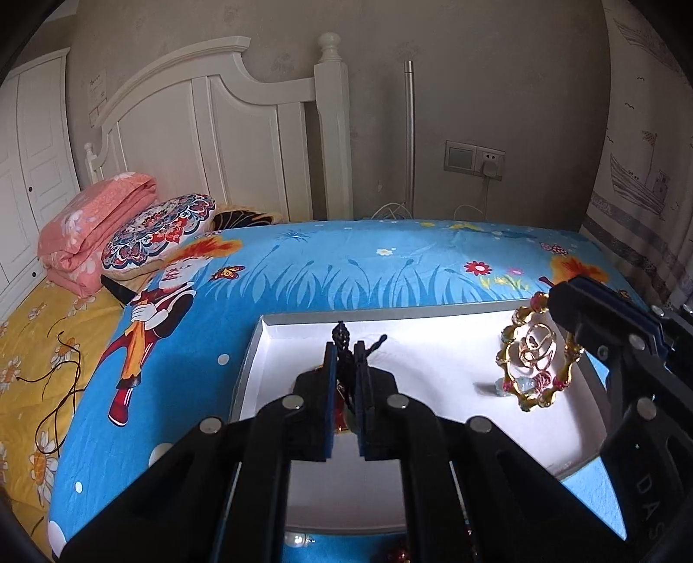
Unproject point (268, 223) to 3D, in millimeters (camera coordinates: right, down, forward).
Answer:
(-219, -175, 720)

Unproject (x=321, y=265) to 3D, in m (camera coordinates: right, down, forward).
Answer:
(-0.031, -0.026, 0.344)

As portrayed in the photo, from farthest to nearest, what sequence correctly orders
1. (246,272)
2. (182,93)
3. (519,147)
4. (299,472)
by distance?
(182,93) → (519,147) → (246,272) → (299,472)

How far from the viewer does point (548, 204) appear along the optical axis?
0.623 m

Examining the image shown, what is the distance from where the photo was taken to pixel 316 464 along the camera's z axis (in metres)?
0.155

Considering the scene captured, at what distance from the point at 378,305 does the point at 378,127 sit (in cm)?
59.0

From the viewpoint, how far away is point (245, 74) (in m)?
0.574

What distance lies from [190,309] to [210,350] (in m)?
0.078

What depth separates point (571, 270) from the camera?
0.314m

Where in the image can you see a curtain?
(641, 152)

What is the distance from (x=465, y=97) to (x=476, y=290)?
1.915ft

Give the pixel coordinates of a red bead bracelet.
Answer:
(398, 556)

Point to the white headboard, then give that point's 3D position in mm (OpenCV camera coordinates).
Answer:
(242, 129), at (-321, -483, 685)

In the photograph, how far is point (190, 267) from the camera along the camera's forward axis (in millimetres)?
347

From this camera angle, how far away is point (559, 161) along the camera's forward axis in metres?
0.532

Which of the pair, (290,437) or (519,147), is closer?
(290,437)

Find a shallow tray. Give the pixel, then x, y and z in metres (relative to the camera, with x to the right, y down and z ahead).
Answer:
[252,346], at (-0.077, 0.051, 0.207)

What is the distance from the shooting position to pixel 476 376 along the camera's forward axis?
199mm

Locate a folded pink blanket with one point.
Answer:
(93, 229)

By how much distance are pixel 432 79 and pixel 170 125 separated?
2.975 ft

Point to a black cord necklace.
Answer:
(343, 367)

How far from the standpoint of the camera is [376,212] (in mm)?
806

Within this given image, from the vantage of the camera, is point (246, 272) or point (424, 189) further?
point (424, 189)
